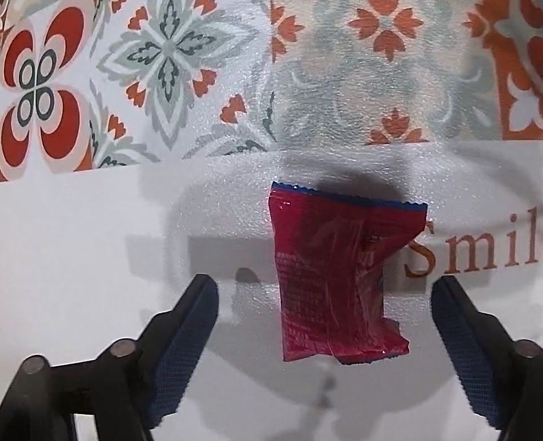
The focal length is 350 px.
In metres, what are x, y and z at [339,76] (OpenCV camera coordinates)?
(0.025, -0.056, 0.124)

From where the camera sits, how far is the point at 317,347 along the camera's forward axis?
5.02 inches

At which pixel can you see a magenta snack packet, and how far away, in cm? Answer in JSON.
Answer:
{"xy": [335, 277], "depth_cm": 11.3}

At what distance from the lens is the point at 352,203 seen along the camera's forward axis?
4.65 inches

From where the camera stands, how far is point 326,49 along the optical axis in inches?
4.83

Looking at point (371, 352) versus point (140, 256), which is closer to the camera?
point (371, 352)

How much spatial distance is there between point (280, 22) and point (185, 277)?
11.8cm

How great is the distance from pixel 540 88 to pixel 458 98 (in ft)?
0.140

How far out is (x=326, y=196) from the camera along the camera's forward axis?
123 millimetres

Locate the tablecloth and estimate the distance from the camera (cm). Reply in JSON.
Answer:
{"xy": [49, 257], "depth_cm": 17.2}

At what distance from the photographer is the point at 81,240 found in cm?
16.4

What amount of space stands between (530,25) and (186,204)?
0.571 ft

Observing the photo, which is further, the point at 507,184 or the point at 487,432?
the point at 487,432

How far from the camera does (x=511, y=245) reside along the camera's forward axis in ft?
0.404

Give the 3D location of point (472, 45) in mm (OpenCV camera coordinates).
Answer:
(81, -72, 110)

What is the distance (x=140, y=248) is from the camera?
0.513 ft

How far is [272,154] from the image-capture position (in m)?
0.136

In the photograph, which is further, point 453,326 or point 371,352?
point 371,352

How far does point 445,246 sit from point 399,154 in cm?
4.3
